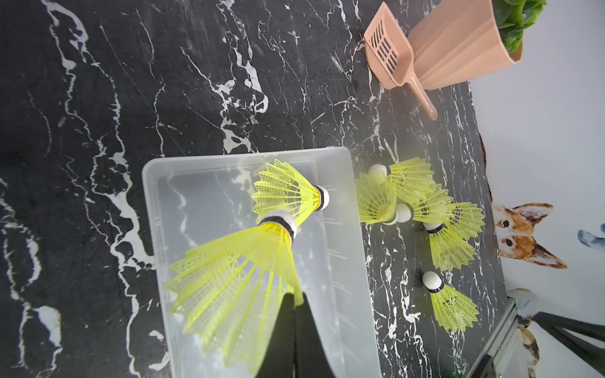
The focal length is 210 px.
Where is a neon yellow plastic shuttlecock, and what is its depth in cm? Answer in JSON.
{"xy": [410, 174], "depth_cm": 28.7}
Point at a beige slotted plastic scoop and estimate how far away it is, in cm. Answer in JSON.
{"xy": [389, 54], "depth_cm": 34.9}
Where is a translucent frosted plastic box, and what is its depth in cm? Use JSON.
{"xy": [200, 189], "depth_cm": 18.9}
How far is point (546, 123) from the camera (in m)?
0.463
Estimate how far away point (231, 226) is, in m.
0.200
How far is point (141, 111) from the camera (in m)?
0.171
